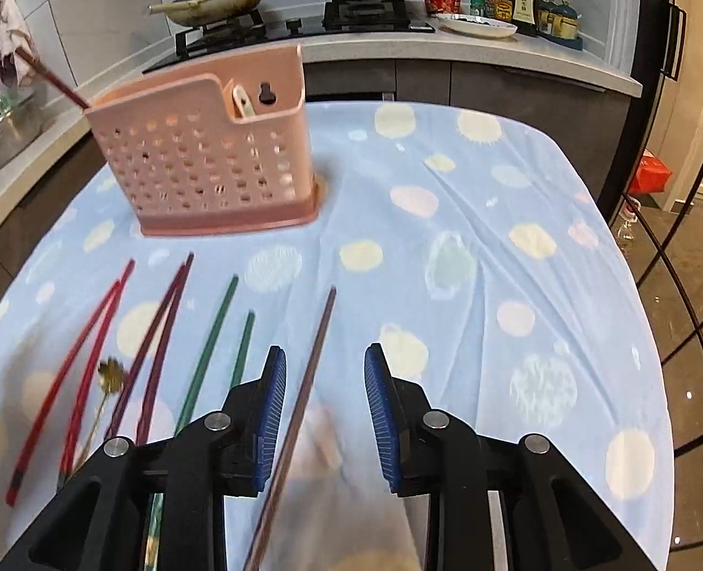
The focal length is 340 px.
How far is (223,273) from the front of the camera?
26.4 cm

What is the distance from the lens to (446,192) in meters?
0.315

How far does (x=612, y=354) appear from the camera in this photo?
196 mm

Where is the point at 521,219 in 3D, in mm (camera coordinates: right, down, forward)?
(161, -61, 290)

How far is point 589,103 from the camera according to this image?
0.591 meters

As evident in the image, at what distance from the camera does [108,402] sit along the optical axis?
191 millimetres

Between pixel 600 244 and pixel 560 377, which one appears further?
pixel 600 244

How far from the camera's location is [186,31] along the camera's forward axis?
70.5cm

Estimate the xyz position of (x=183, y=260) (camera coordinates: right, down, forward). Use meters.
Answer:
(-0.148, -0.022, 0.276)

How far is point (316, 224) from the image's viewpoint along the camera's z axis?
0.295m

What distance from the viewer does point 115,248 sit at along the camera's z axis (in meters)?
0.294

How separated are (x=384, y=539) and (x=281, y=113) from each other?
275 millimetres

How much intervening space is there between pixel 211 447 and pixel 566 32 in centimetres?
116.7

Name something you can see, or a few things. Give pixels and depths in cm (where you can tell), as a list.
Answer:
- small table [541, 244]: 26.8 cm
- gold spoon [111, 376]: 19.7 cm
- dark red chopstick [54, 80]
- brown chopstick [306, 387]: 20.2 cm
- white spoon [241, 102]
- pink perforated caddy [212, 163]: 24.2 cm

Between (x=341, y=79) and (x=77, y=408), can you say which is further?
(x=341, y=79)

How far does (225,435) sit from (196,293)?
20.6 cm

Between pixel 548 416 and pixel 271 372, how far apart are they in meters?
0.176

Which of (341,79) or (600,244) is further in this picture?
(341,79)
